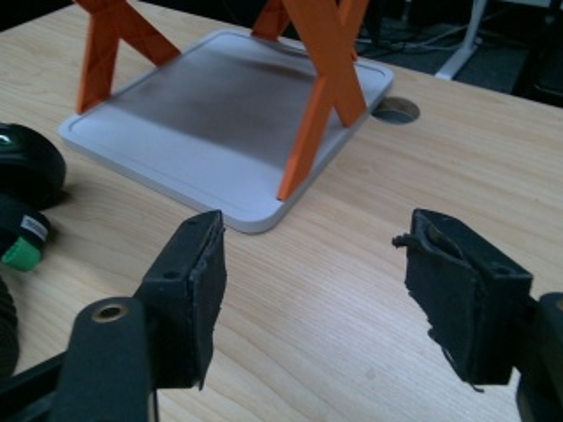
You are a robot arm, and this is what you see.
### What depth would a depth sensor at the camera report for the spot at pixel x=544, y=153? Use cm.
About 32.6cm.

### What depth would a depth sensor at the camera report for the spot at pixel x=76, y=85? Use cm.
About 43.6cm.

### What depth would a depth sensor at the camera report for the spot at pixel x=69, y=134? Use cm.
About 35.5cm.

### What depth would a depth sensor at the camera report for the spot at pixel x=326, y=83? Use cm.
About 26.0cm.

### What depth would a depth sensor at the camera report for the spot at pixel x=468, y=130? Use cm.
About 35.1cm.

